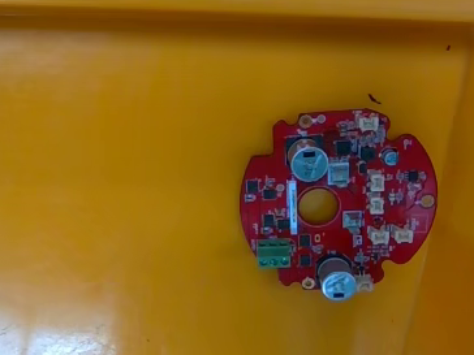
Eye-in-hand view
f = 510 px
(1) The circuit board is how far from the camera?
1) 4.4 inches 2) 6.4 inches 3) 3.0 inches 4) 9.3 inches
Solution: 4
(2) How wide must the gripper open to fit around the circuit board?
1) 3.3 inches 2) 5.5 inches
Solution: 1
